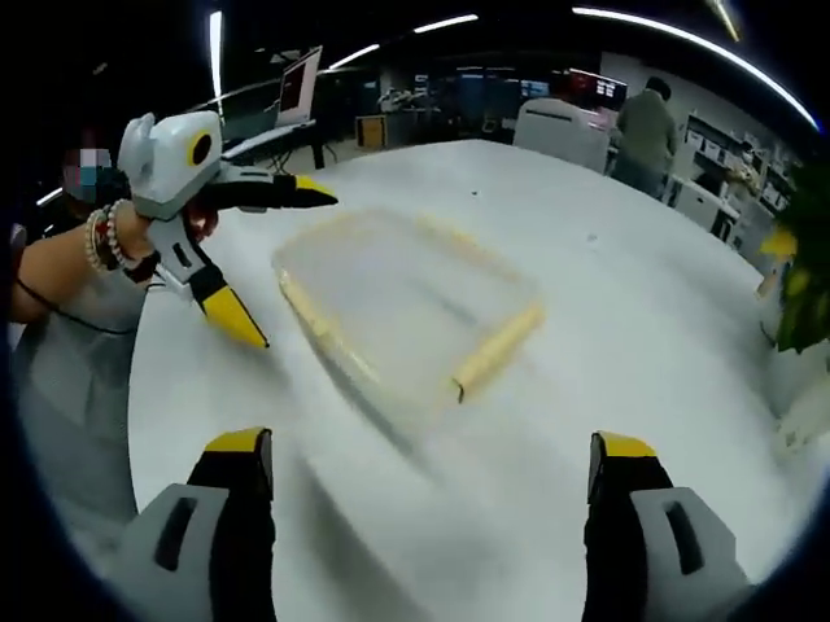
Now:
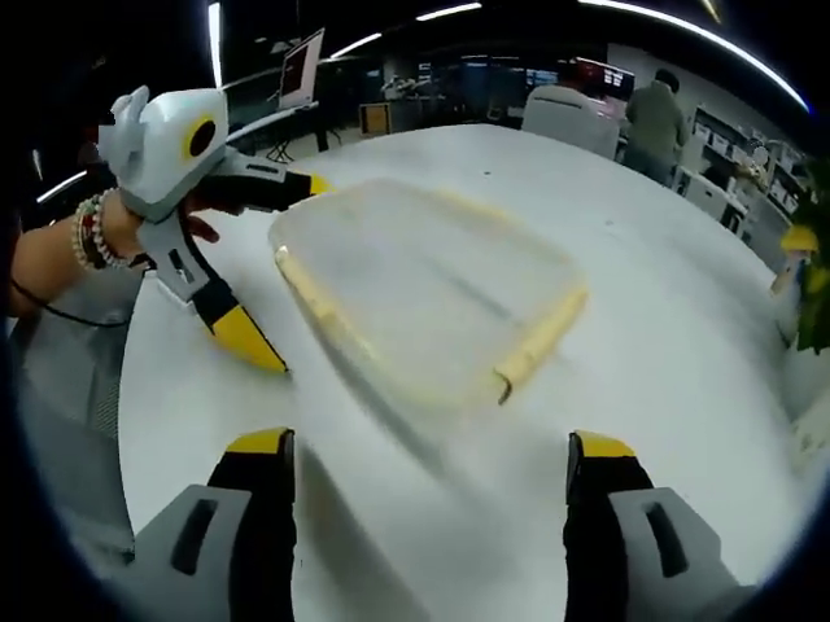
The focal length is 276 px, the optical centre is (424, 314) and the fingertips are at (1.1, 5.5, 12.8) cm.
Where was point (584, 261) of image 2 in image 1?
[555, 277]
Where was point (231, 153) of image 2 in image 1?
[226, 166]
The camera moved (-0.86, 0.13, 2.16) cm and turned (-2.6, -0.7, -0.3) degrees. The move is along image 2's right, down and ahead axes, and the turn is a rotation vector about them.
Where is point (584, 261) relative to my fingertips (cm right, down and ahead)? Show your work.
Same point in image 1: (555, 277)
Lens distortion: too large to triangulate
Estimated depth ≈ 23.5 cm
Right of the camera ≈ 15.7 cm
Down from the camera ≈ -5.3 cm
From the fingertips = (right, down, depth) - fingertips = (15.7, -5.3, 23.5) - (1.1, 5.5, 12.8) = (14.6, -10.8, 10.7) cm
If I closed now, would that point be between the fingertips? no
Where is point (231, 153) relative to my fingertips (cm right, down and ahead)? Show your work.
Same point in image 1: (226, 166)
Lens distortion: too large to triangulate
Estimated depth ≈ 14.5 cm
Right of the camera ≈ -14.9 cm
Down from the camera ≈ -12.4 cm
From the fingertips = (right, down, depth) - fingertips = (-14.9, -12.4, 14.5) - (1.1, 5.5, 12.8) = (-16.0, -17.9, 1.7) cm
If I closed now, would that point be between the fingertips? no
